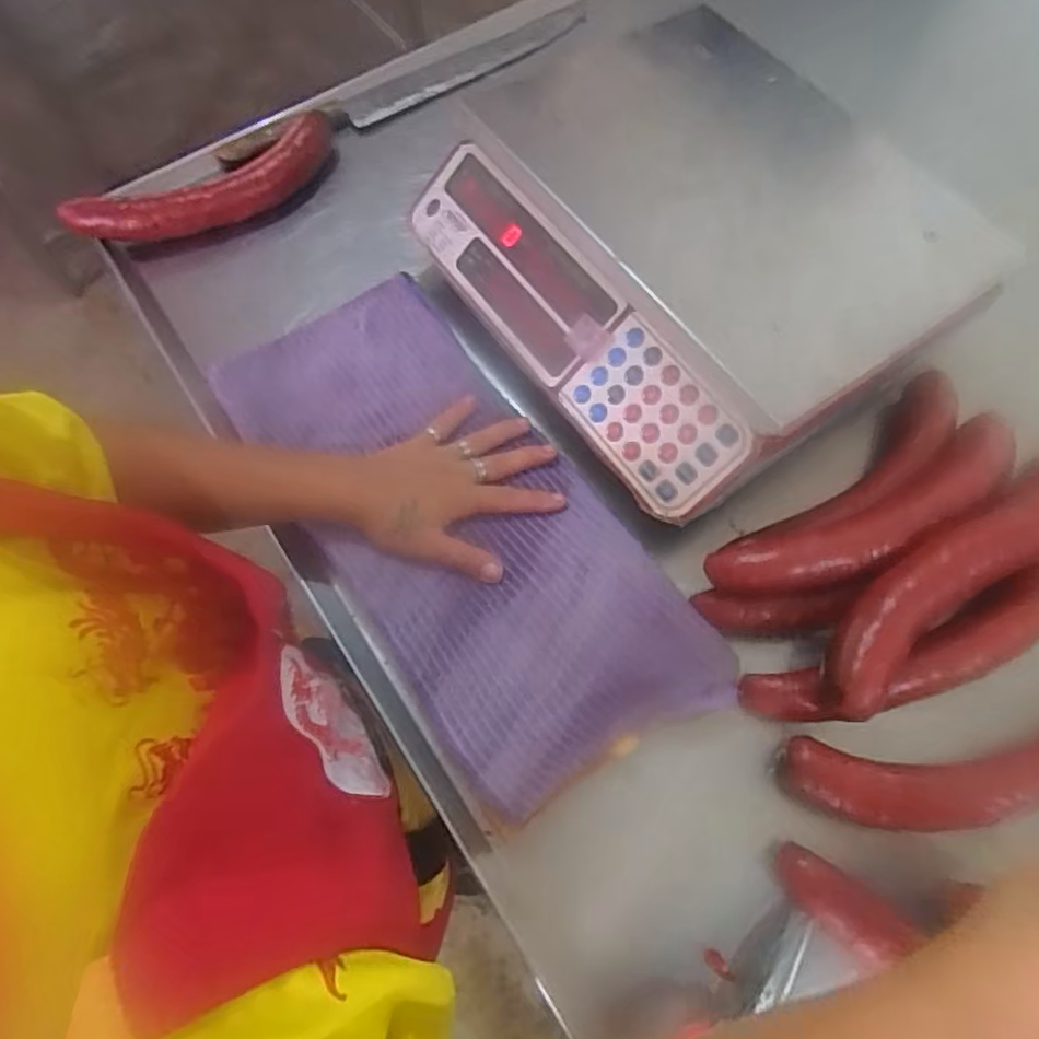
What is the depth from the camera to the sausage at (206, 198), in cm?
62.7
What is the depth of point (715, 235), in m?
0.479
